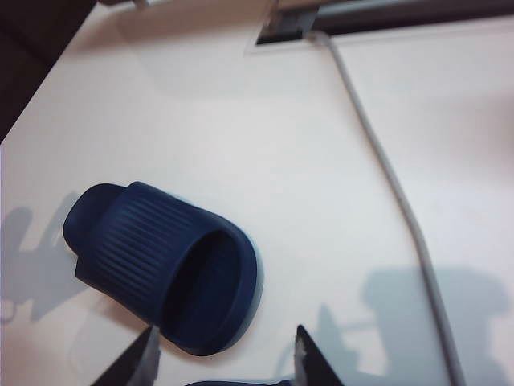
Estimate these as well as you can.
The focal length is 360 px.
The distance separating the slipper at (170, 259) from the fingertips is 21 centimetres.
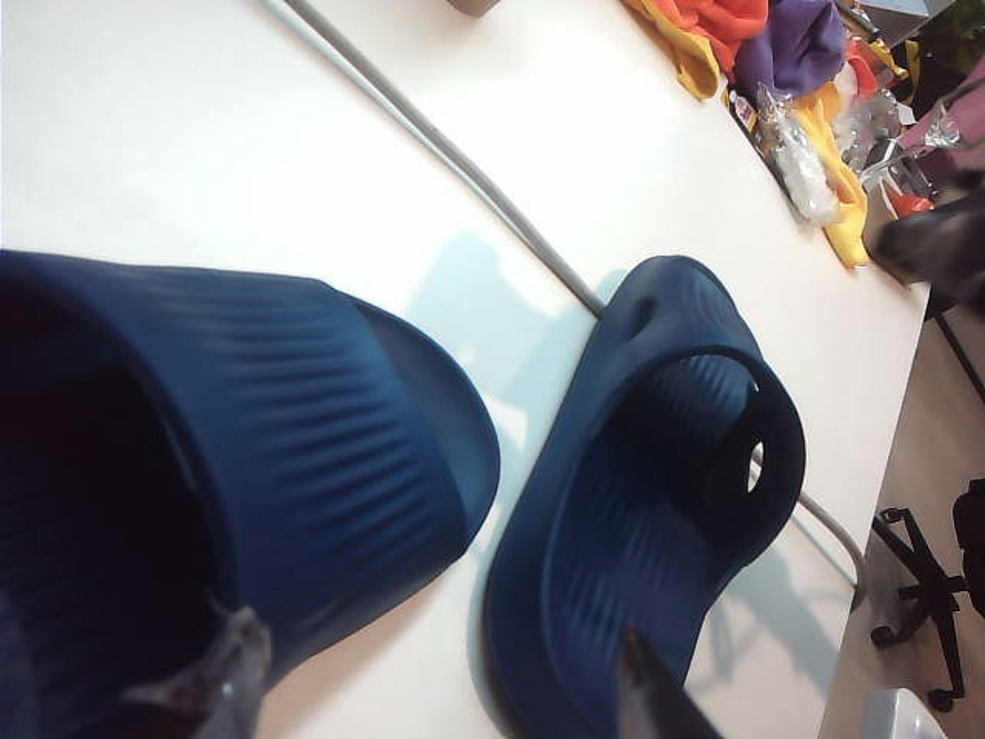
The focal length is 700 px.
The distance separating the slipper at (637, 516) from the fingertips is 22 centimetres.
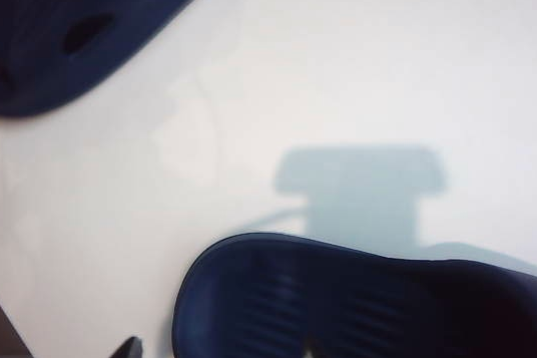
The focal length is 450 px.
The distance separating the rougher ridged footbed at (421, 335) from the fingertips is 13 centimetres.
